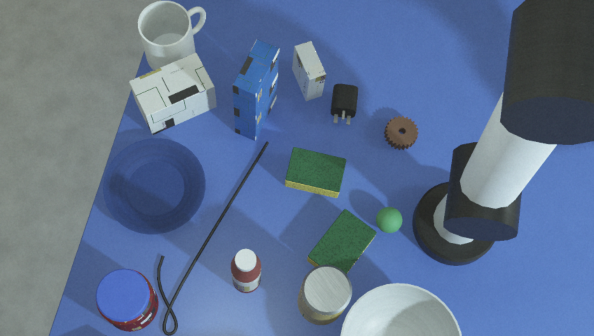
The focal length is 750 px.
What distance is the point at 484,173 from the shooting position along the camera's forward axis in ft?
3.027

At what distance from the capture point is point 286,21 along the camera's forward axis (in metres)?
1.350

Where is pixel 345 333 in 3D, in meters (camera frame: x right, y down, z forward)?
(0.073, 0.249, 1.121)

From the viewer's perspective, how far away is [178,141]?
126.0 cm

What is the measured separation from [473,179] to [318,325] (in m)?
0.364

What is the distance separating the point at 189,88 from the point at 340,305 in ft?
1.391

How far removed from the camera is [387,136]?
4.153 ft

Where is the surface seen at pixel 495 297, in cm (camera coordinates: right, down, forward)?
(31.9, 20.8, 120.0)

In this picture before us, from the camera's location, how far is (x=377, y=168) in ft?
4.145

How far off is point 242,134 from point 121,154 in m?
0.203

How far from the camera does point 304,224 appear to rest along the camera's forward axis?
48.16 inches

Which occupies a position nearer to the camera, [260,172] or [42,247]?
[260,172]

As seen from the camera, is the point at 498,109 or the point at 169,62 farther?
the point at 169,62

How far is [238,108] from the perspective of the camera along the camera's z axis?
1.170 metres

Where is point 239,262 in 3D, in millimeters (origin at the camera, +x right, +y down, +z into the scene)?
(-80, 134, 1051)

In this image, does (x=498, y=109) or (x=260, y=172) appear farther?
(x=260, y=172)

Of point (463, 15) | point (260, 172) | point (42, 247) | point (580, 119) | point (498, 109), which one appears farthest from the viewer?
point (42, 247)

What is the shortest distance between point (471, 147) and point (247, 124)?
367mm

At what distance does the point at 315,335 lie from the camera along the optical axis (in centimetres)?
116.3

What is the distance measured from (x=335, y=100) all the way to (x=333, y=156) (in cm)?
10.2

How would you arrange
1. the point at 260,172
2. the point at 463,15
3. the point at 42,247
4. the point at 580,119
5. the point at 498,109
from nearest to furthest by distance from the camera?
the point at 580,119 → the point at 498,109 → the point at 260,172 → the point at 463,15 → the point at 42,247

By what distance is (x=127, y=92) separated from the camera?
197.9cm

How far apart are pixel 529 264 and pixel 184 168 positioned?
58.8cm
